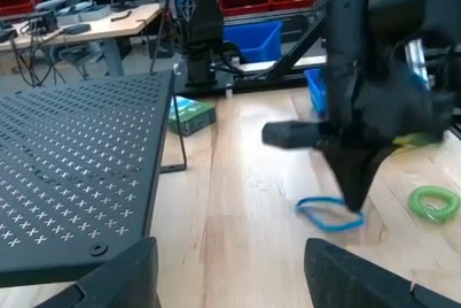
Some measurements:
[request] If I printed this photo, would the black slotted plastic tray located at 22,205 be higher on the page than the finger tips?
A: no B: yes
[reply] B: yes
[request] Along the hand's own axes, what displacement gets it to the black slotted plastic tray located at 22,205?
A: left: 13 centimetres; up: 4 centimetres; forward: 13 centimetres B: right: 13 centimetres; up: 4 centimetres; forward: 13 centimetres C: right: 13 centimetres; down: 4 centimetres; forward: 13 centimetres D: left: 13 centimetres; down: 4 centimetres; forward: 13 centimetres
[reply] D: left: 13 centimetres; down: 4 centimetres; forward: 13 centimetres
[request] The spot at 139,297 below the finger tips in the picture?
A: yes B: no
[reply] A: yes
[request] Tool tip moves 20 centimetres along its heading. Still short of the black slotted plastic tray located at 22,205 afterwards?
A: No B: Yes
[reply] A: No
